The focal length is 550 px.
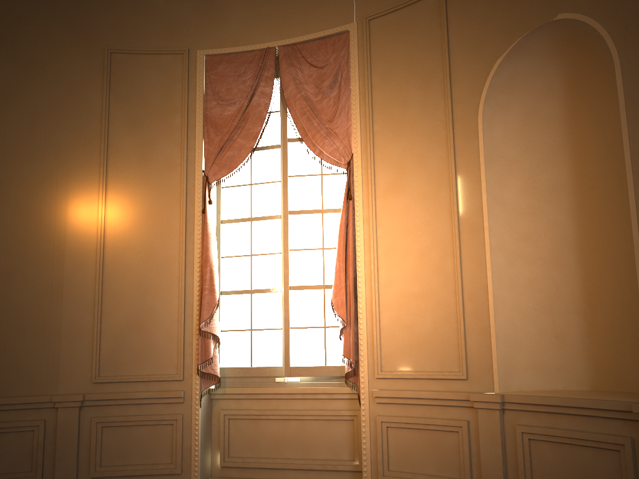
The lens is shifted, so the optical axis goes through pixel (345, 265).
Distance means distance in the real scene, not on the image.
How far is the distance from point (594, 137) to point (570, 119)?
0.73ft

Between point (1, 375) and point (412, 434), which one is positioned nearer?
point (412, 434)

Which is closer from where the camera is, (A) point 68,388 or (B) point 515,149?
(B) point 515,149

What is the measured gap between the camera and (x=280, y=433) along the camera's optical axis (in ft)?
14.5

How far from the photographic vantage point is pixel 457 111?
12.6 ft

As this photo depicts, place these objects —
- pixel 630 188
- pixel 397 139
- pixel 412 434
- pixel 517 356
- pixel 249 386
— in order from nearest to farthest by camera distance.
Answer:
pixel 630 188
pixel 517 356
pixel 412 434
pixel 397 139
pixel 249 386

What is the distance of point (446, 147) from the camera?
12.7 ft

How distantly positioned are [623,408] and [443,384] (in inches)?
46.2

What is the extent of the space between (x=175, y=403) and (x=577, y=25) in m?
3.87

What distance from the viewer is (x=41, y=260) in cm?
437

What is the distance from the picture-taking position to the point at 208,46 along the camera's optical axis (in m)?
4.79

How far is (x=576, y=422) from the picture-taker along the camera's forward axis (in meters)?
3.07

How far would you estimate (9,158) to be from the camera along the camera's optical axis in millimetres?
4403

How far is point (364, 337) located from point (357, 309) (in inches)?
9.9

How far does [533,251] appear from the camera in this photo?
369 centimetres

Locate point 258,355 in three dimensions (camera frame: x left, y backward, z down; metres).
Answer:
(0.72, -4.57, 0.74)

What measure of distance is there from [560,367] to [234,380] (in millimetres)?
2532

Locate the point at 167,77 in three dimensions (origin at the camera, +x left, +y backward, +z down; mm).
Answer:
(1526, -4756, -1617)

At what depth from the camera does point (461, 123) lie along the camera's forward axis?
3812 millimetres

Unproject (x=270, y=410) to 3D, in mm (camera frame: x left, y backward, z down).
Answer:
(603, -4477, 1174)

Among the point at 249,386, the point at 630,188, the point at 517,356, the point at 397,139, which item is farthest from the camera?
the point at 249,386

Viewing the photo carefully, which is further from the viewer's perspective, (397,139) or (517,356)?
(397,139)

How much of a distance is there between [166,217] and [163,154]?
54cm
